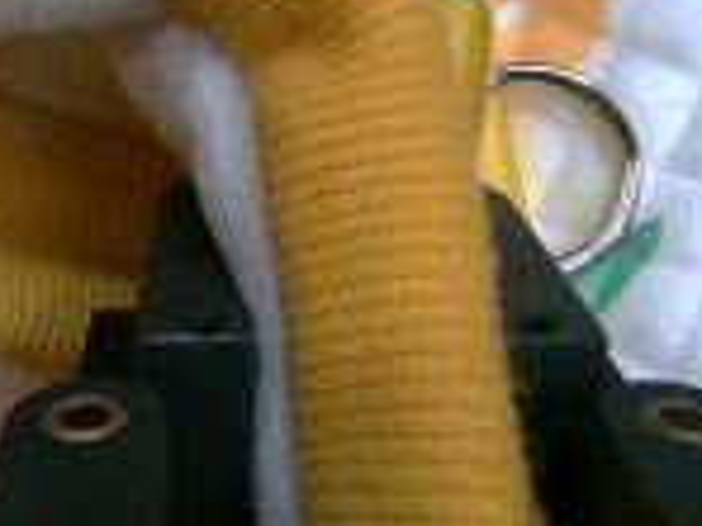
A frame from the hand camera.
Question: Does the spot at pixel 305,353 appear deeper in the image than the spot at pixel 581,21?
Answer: no

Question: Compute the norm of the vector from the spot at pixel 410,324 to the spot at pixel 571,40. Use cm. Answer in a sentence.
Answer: I get 5.1 centimeters.

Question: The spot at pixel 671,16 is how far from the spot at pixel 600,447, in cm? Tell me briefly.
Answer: Approximately 4.9 centimeters.

